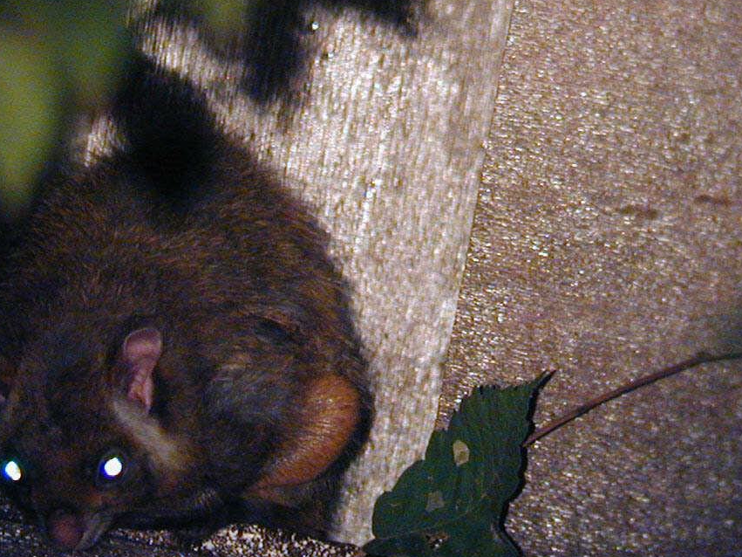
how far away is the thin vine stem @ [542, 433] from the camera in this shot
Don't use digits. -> Four hundred seventy-three millimetres.
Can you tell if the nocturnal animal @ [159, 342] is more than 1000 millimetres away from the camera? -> No.
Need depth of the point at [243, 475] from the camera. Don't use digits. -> Five hundred four millimetres.
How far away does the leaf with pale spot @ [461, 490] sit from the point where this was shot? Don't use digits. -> Four hundred fifty-three millimetres.
